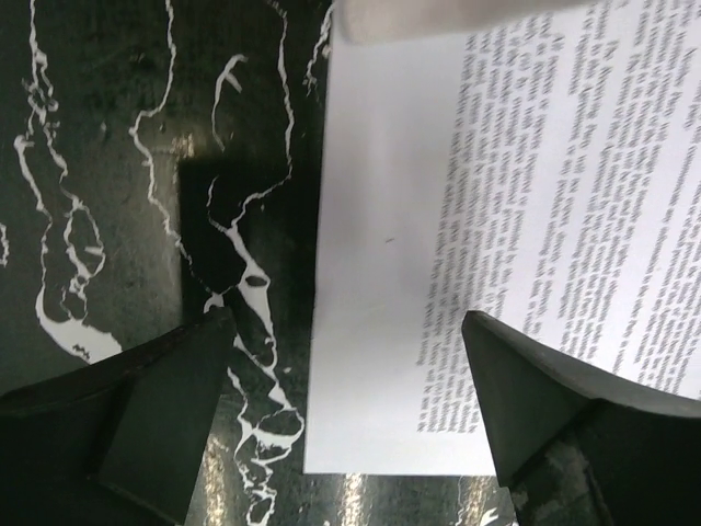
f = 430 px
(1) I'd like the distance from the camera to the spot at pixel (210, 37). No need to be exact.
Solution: 5 inches.
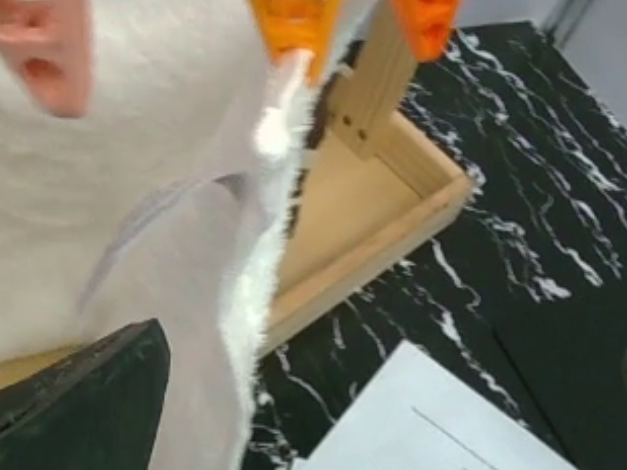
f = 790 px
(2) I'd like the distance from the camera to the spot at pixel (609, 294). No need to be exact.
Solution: 29 inches.
